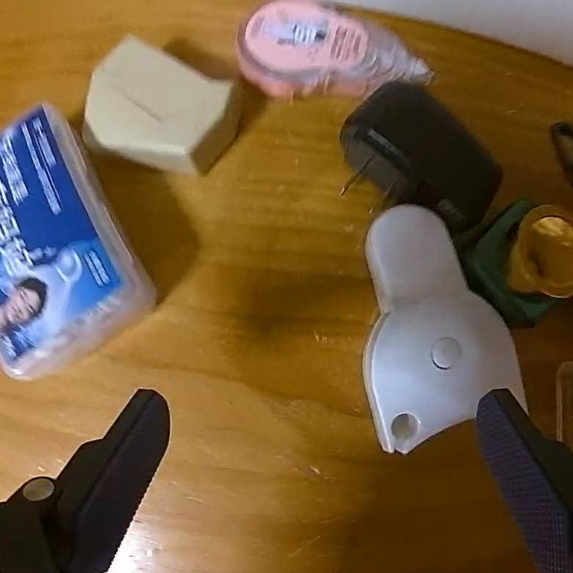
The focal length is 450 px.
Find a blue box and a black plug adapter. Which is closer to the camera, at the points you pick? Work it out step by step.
Blue box: pixel (43, 241), depth ~ 12.3 cm
Black plug adapter: pixel (420, 153), depth ~ 14.6 cm
Comparison: 12.3 < 14.6
Closer: blue box
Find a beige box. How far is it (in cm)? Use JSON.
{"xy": [160, 116], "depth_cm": 14.2}
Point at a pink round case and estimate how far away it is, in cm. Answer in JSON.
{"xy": [303, 43], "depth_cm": 15.6}
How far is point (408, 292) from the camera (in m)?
0.141
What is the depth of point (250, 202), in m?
0.163
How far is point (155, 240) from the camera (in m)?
0.158
